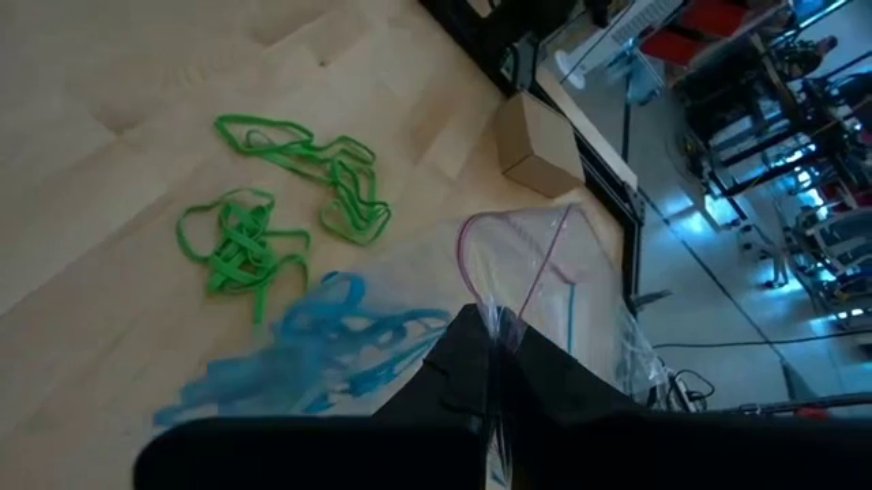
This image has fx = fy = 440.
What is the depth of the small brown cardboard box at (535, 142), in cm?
56.9
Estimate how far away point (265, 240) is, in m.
0.316
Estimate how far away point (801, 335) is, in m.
3.704
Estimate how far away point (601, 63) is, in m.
3.204
